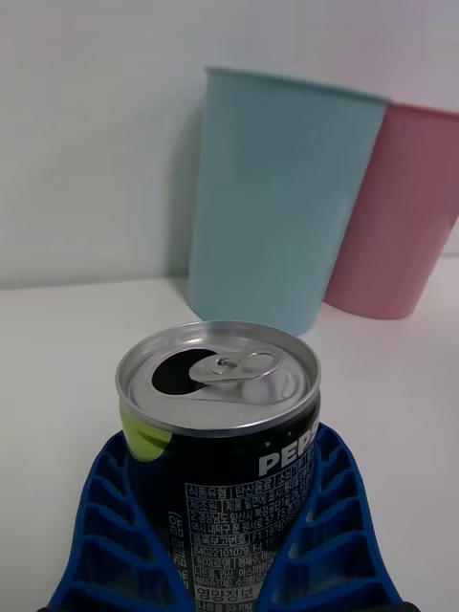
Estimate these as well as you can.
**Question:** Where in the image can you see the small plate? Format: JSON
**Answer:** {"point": null}

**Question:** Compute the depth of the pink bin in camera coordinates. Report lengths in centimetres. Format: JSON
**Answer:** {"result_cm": 38.7}

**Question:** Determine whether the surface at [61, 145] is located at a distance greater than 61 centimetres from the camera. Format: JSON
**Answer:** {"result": false}

